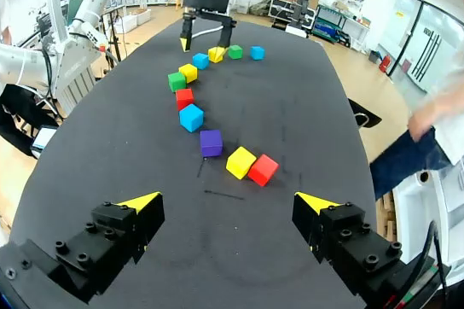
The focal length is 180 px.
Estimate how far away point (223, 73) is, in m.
0.429
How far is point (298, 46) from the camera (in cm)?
64.0
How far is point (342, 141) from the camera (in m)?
0.344
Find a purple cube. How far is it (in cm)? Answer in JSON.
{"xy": [211, 137], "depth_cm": 26.7}
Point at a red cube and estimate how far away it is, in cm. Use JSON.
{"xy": [260, 172], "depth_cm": 24.3}
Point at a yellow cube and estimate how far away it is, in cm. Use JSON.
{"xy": [240, 161], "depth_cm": 24.9}
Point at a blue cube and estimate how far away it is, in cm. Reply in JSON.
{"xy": [190, 114], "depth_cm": 29.1}
